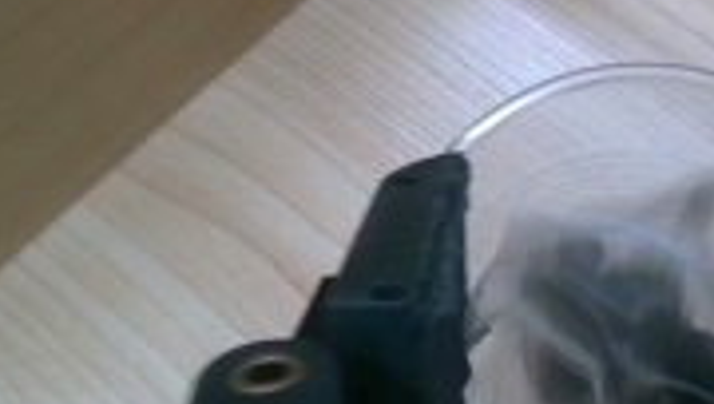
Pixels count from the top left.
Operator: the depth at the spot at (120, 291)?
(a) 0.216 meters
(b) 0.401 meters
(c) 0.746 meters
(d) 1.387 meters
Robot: a
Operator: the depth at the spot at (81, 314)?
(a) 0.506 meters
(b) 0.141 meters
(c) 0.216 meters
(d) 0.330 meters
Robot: c
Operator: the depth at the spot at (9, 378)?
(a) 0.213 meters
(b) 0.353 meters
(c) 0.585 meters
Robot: a
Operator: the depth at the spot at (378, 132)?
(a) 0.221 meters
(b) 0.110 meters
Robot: a
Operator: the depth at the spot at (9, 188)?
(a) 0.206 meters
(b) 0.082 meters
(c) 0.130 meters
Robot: a
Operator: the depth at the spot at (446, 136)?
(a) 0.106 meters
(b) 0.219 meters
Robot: b
